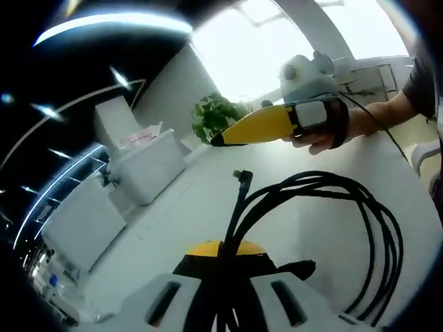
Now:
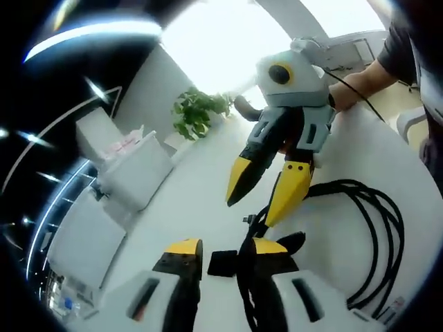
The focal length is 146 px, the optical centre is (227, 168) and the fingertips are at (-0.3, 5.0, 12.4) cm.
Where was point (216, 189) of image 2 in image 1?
[227, 198]
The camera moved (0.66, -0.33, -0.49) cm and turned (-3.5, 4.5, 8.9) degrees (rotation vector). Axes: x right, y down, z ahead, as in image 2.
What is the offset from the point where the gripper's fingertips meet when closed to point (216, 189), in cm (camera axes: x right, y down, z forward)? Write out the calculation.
In image 1: (227, 198)
Lens distortion: small
With the camera's turn undone = (227, 198) rotated by (3.5, -4.5, -8.9) degrees = (220, 189)
Parallax in x = 220 - 216 = 4 px, too small to triangulate
Depth by eye ≈ 31.6 cm
Right of the camera = (x - centre x) × depth / focal length = (216 - 227) × 31.6 / 146 = -2.4 cm
Down from the camera = (y - centre y) × depth / focal length = (189 - 168) × 31.6 / 146 = 4.5 cm
Offset = (right, down, depth) - fingertips = (-2.4, 4.5, 31.6) - (-0.3, 5.0, 12.4) = (-2.1, -0.5, 19.2) cm
Between the fingers? no
